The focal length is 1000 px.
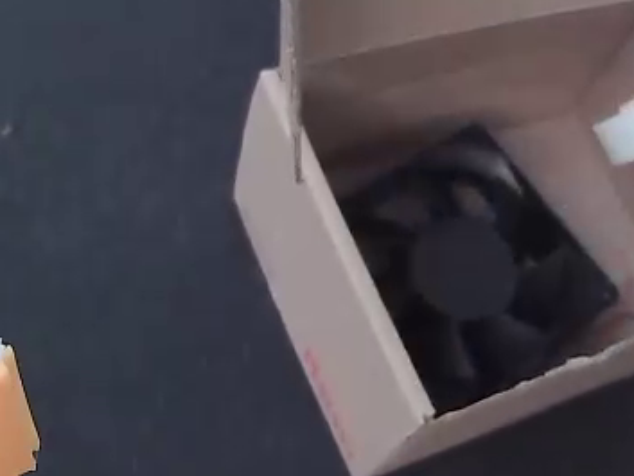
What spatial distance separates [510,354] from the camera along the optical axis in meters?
0.361

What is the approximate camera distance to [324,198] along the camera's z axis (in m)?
0.301

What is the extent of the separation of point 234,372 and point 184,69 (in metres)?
0.137

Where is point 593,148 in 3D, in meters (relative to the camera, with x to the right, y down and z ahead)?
(0.126, -0.041, 0.439)

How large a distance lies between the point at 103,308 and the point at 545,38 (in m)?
0.198

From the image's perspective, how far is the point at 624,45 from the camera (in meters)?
0.397

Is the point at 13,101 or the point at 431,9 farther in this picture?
the point at 13,101

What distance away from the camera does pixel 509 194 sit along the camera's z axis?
1.273 ft

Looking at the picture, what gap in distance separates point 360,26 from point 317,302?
0.093m

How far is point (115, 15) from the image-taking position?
0.427 m

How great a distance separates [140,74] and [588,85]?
19.6cm

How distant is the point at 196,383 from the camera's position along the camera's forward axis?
36.1 cm

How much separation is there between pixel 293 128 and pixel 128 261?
0.106 meters

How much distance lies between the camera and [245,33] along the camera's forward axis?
0.436 m

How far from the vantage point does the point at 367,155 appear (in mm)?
406

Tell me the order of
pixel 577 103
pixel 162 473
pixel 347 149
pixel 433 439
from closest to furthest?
pixel 433 439 → pixel 162 473 → pixel 347 149 → pixel 577 103

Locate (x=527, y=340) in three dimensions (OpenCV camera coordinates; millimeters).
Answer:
(78, 38, 363)

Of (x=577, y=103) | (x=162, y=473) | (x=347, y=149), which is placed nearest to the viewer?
(x=162, y=473)

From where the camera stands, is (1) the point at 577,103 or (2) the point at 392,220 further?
(1) the point at 577,103

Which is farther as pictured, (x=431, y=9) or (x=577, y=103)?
(x=577, y=103)

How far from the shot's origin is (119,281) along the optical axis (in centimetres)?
37.3

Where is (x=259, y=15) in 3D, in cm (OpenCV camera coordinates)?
(-2.7, -10.1, 44.2)

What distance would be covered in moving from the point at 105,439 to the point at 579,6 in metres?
0.238
